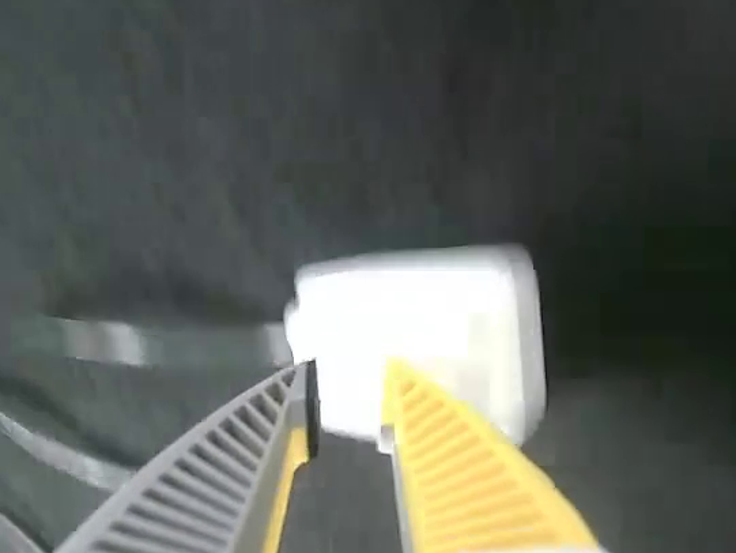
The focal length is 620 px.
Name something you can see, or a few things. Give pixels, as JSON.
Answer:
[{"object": "white socket", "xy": [421, 323]}]

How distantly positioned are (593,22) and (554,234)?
0.042m

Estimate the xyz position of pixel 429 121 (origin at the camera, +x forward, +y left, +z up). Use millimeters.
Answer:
(140, -14, 35)

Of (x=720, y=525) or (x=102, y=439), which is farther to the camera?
(x=102, y=439)

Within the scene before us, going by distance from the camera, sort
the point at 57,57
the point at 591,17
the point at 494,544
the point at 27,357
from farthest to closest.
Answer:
the point at 27,357 → the point at 57,57 → the point at 591,17 → the point at 494,544

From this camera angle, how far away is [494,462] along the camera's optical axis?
0.098 m

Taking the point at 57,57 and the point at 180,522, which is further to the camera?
the point at 57,57

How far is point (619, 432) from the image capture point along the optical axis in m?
0.132

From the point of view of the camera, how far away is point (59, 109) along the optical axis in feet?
0.633

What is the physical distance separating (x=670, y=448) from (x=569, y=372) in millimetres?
24

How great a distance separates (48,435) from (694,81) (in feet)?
0.733

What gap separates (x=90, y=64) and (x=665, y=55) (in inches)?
6.09

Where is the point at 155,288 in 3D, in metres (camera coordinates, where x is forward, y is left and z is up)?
(0.186, 0.064, -0.004)

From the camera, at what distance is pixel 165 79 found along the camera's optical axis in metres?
0.172

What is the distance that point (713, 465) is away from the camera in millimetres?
124

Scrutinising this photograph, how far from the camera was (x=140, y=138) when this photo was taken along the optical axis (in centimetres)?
18.0

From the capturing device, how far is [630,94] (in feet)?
0.400

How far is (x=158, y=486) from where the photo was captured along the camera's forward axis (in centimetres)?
9.0
